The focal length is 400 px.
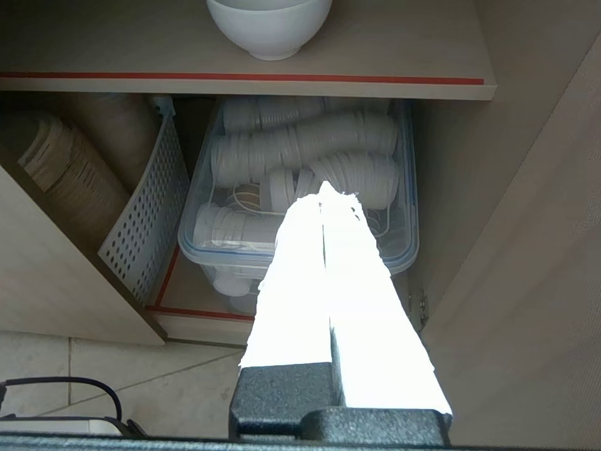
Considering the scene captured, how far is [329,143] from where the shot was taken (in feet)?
2.025

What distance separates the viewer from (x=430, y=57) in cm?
38.2

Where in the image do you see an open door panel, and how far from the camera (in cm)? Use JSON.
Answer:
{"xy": [593, 250], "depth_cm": 22.4}

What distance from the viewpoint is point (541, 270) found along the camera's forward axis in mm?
275

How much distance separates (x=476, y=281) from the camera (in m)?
0.387

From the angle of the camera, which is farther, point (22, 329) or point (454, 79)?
point (22, 329)

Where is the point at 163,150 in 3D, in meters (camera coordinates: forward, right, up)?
(0.700, -0.241, 0.131)

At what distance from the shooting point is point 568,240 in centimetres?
24.5

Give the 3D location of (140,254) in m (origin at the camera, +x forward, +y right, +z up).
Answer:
(0.640, -0.258, -0.047)

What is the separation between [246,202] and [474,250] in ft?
0.993

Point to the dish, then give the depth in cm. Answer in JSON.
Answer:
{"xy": [268, 29], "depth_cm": 33.5}

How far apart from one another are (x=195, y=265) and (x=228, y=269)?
0.222 meters

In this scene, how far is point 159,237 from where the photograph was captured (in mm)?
704

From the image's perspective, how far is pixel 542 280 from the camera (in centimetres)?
27.3

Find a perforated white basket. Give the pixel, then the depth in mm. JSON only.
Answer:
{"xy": [149, 219], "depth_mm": 659}

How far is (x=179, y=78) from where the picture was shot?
0.381m

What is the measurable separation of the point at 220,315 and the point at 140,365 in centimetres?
20.7

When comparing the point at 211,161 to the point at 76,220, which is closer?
the point at 76,220

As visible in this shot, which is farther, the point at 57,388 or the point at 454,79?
the point at 57,388

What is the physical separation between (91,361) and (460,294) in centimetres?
66.3

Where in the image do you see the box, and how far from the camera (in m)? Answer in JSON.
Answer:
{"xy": [205, 245], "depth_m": 0.505}
